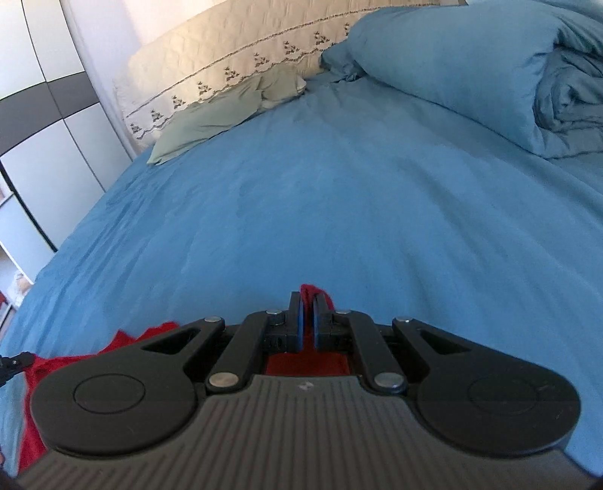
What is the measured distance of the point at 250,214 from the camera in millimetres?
328

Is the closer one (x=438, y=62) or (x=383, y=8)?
(x=438, y=62)

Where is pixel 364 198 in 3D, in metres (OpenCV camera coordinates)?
(0.056, -0.037, 0.256)

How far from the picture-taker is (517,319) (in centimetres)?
11.5

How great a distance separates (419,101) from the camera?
39.7 centimetres

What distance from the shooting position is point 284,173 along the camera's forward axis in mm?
386

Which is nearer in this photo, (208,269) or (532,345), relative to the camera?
(532,345)

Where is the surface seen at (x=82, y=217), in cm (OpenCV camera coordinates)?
(-104.6, -9.7, 101.6)

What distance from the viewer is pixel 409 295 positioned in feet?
0.521

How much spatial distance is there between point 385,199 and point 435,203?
4.8 centimetres

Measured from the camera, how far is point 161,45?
1.022 metres

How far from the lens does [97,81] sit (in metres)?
1.150

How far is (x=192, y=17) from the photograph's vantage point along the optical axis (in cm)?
96.9

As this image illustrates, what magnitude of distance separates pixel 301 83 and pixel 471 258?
89.6 centimetres

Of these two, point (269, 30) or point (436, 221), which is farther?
point (269, 30)

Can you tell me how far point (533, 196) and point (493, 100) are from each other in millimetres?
121

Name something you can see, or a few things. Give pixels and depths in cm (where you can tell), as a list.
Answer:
- rolled blue duvet (471, 64): 22.7 cm
- wardrobe (45, 124)

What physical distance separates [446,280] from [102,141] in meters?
1.743
